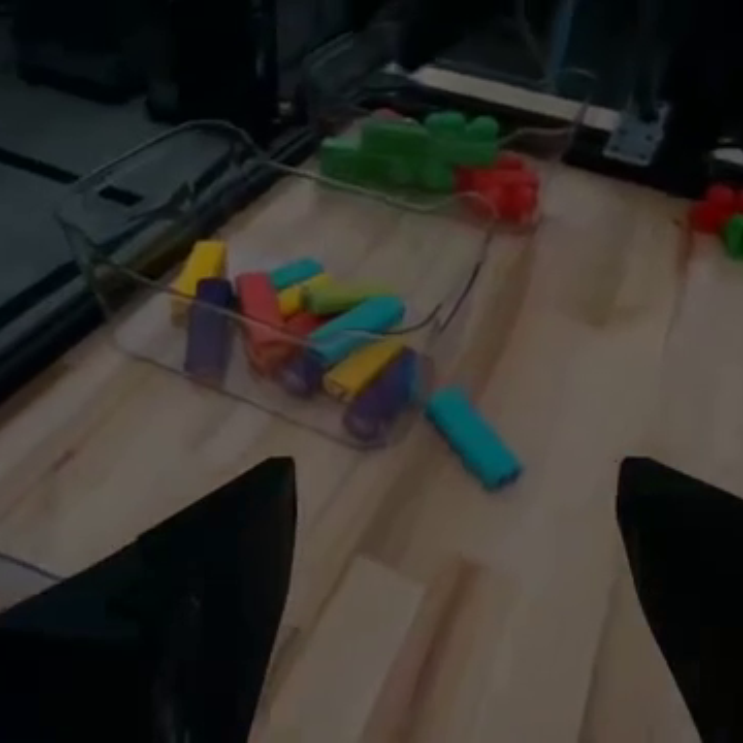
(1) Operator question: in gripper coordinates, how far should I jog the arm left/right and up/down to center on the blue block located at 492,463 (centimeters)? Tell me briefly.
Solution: Go 4 centimeters right and 13 centimeters down.
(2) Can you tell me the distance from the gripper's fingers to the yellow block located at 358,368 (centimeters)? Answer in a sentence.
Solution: From the fingertips, the distance to the yellow block located at 358,368 comes to 34 centimeters.
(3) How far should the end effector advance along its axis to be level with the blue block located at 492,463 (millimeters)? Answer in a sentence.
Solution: The gripper's remaining advance to be level with the blue block located at 492,463 is 269 millimeters.
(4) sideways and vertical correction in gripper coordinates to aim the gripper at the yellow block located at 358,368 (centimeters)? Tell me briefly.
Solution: Move the gripper 4 centimeters left and 9 centimeters down.
